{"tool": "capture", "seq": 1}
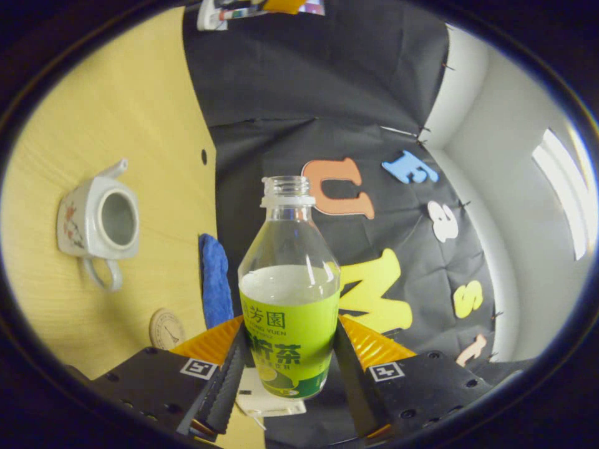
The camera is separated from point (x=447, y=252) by 29.1 in.
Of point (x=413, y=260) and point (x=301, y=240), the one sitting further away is point (x=413, y=260).
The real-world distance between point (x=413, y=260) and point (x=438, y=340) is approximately 15.5 in.
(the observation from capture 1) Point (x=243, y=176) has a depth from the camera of 29.9 in.
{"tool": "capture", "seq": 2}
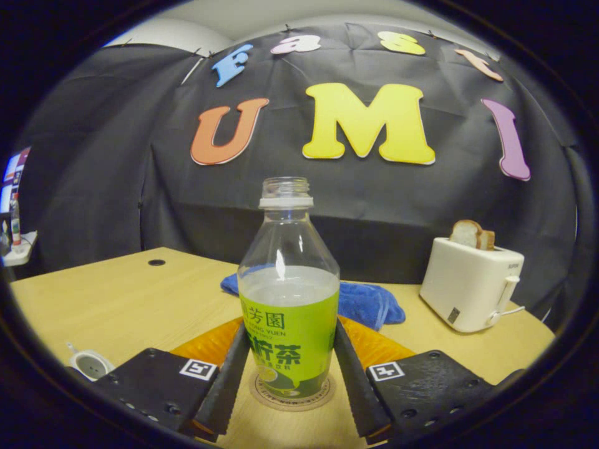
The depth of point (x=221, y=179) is 24.3 in.
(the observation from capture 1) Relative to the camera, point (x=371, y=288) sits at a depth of 23.3 in.
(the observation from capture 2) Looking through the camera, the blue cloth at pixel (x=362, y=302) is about 10.5 in away.
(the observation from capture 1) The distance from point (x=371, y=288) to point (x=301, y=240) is 22.8 in.
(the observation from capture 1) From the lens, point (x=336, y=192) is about 31.5 in away.
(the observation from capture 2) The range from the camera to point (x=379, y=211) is 16.8 in.
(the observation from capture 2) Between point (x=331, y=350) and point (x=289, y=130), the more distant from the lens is point (x=289, y=130).
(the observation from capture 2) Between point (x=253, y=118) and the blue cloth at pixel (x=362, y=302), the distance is 26.5 in.
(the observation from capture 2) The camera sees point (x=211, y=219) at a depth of 24.8 in.
